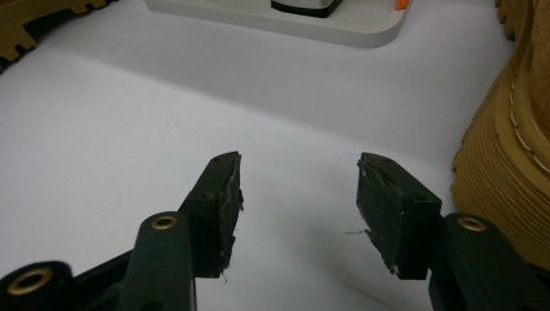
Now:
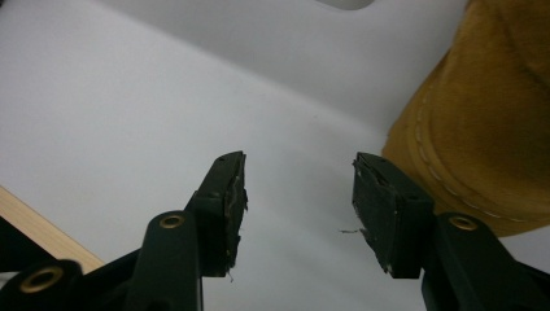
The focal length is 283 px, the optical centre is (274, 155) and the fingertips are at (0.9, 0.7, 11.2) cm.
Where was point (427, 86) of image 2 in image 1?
[510, 74]
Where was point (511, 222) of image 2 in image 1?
out of view
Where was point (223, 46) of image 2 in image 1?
[233, 89]
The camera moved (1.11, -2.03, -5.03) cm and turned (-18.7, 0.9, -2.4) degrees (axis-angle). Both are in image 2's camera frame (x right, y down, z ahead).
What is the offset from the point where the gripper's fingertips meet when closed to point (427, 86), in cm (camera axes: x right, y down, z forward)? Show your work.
Same point in image 1: (510, 74)
Lens distortion: small
Without the rotation = (510, 74) rotated by (18.7, -0.9, 2.4) degrees = (545, -26)
Disparity in x = 545 - 427 = 118 px
Pixels from centre = 545 - 274 = 271 px
Depth = (focal length * move right - pixels from centre * move ahead) / disparity = (283 * 1.11 - 271 * (-5.03)) / 118 = (314.13 - (-1363.13)) / 118 = 1677.26 / 118 = 14.2 cm
Right of the camera = (x - centre x) * depth / focal length = (427 - 274) * 14.2 / 283 = 7.7 cm
Down from the camera = (y - centre y) * depth / focal length = (86 - 155) * 14.2 / 283 = -3.5 cm
From the fingertips = (right, down, depth) - fingertips = (7.7, -3.5, 14.2) - (0.9, 0.7, 11.2) = (6.8, -4.2, 3.0) cm
Is that point where the fingertips would close? no
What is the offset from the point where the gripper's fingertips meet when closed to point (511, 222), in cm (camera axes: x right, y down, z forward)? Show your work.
Same point in image 1: out of view, so can't triangulate
Estimated depth ~ 12.4 cm
Right of the camera = (x - centre x) * depth / focal length = (511 - 274) * 12.4 / 283 = 10.4 cm
Down from the camera = (y - centre y) * depth / focal length = (222 - 155) * 12.4 / 283 = 2.9 cm
From the fingertips = (right, down, depth) - fingertips = (10.4, 2.9, 12.4) - (0.9, 0.7, 11.2) = (9.5, 2.2, 1.2) cm
Is that point where the fingertips would close? no
